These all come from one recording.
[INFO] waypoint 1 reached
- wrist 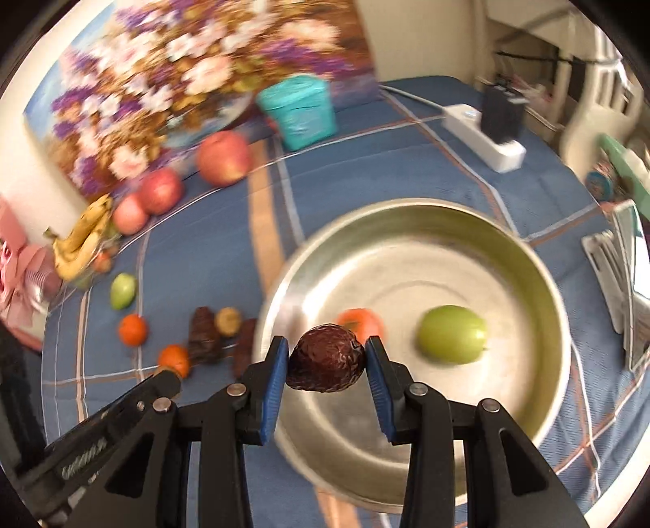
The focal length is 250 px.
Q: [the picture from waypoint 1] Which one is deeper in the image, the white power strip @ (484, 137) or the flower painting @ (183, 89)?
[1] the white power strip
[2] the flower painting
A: 2
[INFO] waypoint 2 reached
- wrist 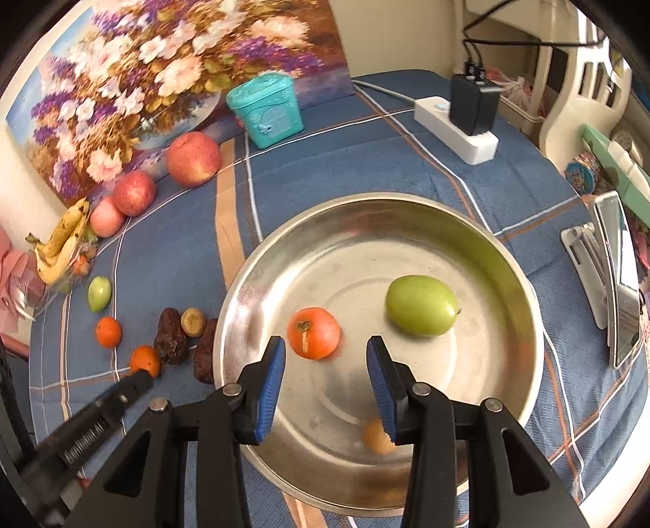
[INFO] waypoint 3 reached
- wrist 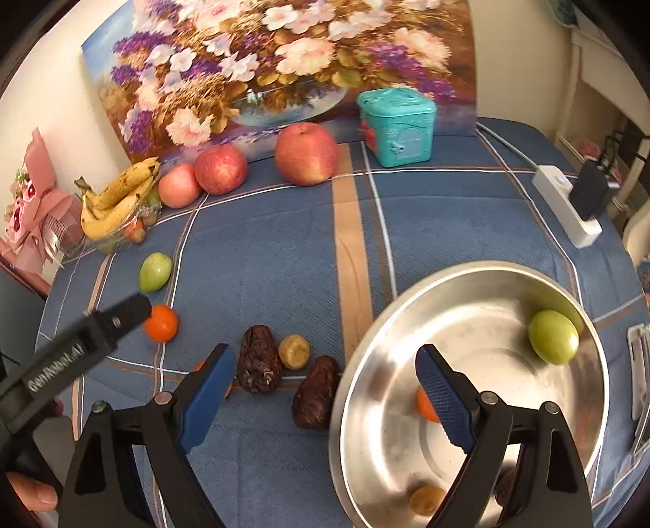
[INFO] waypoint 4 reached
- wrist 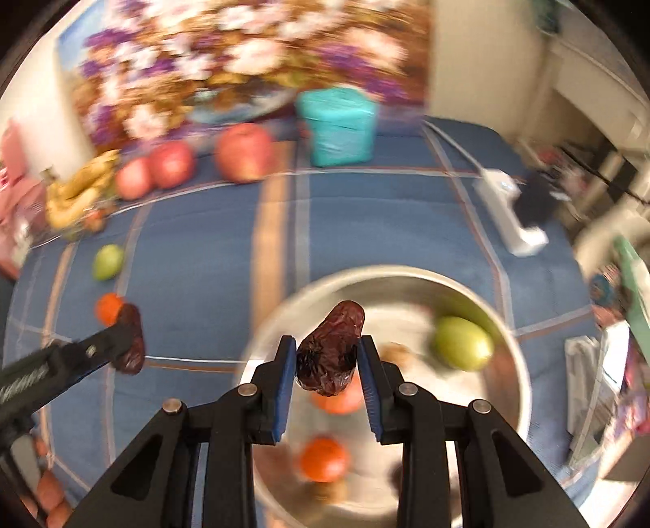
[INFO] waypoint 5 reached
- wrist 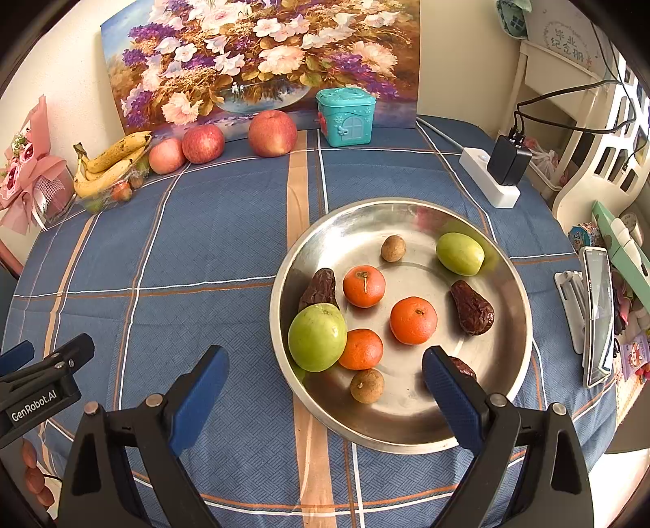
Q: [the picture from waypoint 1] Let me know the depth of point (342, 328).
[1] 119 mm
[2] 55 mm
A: 1
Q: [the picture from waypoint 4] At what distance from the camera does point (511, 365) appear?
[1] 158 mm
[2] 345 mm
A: 1
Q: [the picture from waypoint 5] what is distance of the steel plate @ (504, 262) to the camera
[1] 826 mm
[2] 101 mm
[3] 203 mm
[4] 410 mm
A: 3
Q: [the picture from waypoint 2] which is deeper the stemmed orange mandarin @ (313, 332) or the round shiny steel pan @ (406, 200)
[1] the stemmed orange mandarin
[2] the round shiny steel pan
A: 2
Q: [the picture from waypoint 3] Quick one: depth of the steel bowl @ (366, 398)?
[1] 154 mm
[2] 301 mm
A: 1
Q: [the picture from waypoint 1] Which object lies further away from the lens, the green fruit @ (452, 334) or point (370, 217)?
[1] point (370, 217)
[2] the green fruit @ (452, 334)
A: 1
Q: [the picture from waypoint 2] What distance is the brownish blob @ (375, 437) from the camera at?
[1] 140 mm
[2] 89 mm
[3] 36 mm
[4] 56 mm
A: 1
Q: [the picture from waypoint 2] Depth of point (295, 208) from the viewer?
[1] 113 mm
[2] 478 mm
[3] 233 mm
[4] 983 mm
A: 3
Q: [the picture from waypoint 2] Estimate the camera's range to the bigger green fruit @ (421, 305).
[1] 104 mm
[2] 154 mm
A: 2
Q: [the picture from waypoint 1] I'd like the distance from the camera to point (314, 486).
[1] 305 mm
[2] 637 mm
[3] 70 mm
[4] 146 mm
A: 4
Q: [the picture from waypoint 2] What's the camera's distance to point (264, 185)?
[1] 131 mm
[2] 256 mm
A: 2
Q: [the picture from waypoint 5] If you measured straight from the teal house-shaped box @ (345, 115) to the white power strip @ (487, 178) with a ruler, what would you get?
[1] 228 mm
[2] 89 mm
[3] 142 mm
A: 1
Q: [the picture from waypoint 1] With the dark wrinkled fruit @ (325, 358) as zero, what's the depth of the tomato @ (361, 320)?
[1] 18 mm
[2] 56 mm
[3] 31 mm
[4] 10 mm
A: 2
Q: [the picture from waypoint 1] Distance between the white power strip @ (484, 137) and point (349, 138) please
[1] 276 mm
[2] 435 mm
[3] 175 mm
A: 3
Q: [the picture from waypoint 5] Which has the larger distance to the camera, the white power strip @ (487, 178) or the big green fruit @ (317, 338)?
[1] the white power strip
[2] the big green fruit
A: 1
